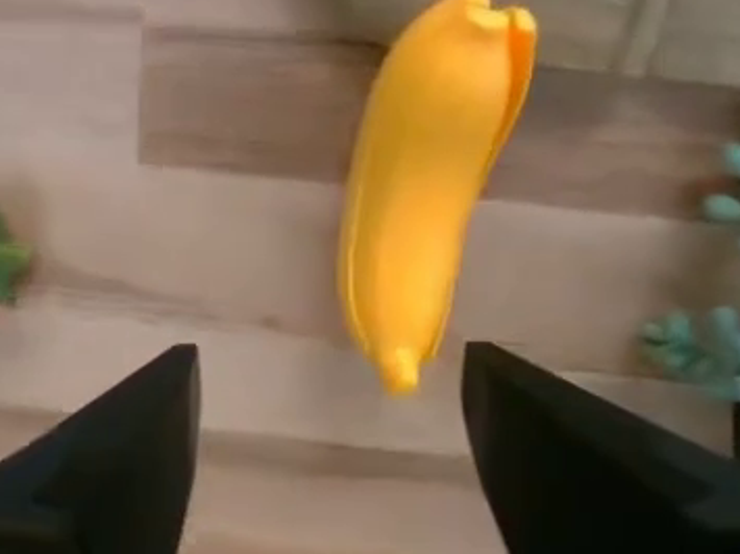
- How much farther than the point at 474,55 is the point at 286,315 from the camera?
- around 2.4 inches
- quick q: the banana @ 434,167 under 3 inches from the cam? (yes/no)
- no
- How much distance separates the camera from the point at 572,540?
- around 3.1 inches
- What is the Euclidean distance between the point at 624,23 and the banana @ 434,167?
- around 3.0 inches
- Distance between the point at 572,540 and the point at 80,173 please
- around 6.5 inches
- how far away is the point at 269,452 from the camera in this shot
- around 9.1 inches
